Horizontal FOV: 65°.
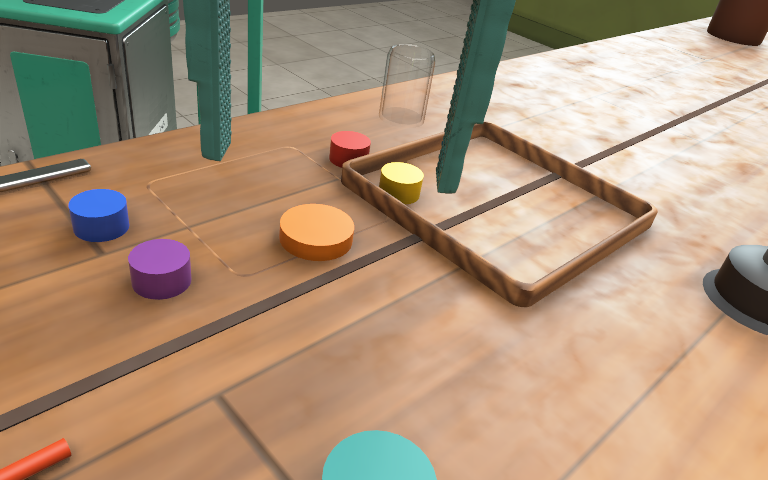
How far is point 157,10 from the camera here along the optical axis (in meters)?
0.883

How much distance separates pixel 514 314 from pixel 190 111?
220.4cm

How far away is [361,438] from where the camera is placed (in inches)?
9.46

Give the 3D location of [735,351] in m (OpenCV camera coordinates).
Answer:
(0.212, 0.067, 0.360)

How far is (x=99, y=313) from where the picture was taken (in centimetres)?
31.4

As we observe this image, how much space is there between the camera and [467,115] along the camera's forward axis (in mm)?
308

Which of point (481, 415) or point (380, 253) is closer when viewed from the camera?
point (481, 415)

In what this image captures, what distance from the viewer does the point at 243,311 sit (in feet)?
1.077

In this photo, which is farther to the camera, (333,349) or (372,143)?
(372,143)

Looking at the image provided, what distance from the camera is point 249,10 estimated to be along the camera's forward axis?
1.355 metres

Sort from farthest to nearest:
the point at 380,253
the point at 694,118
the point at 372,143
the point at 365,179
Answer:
the point at 694,118
the point at 372,143
the point at 365,179
the point at 380,253

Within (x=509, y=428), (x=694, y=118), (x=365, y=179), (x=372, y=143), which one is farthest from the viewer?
(x=694, y=118)

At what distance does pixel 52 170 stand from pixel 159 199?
75 mm

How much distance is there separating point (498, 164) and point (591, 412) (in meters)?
0.265

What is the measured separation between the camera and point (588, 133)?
23.86 inches

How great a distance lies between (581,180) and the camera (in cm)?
50.3

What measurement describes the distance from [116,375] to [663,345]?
0.988ft

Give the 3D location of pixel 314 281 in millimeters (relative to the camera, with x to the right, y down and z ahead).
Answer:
(-42, 25, 357)

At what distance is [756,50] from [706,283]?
793 mm

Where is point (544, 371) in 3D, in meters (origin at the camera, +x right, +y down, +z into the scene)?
(0.087, 0.071, 0.324)

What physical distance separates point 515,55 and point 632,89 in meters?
2.957

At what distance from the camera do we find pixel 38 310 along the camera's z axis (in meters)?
0.310

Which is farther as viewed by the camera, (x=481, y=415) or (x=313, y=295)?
(x=313, y=295)
